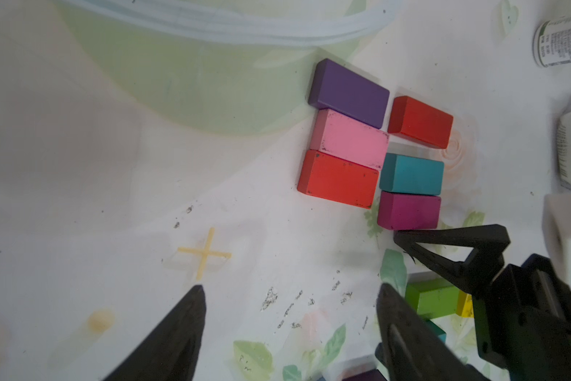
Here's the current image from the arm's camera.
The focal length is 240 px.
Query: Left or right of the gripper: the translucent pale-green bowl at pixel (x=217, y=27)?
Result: Confirmed: left.
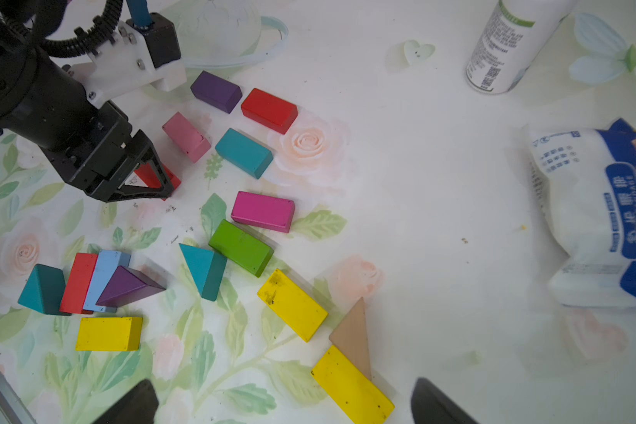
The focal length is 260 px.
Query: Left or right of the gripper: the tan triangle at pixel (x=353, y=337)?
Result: Confirmed: right.
